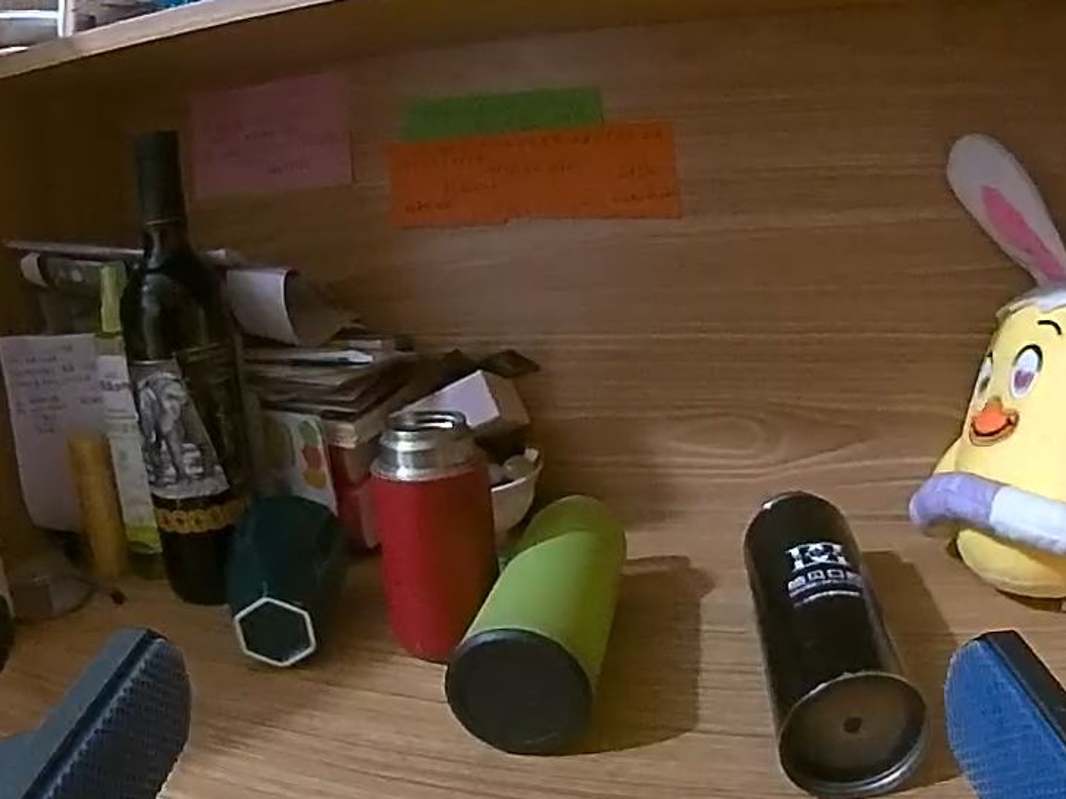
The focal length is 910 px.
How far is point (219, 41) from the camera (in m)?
0.462
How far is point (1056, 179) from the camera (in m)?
0.509
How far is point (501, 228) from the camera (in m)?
0.624
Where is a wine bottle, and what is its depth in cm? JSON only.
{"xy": [176, 317], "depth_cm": 49.8}
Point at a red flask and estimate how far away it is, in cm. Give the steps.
Pixel: (429, 482)
Edges: (379, 541), (493, 530)
Size in pixels = √((493 − 379)² + (541 − 530)²) = 115 px
Physical size ≈ 5.8 cm
Distance = focal length × physical size / size in pixels = 910 × 5.8 / 115 = 45.9 cm
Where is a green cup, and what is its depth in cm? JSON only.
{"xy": [526, 669], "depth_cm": 37.2}
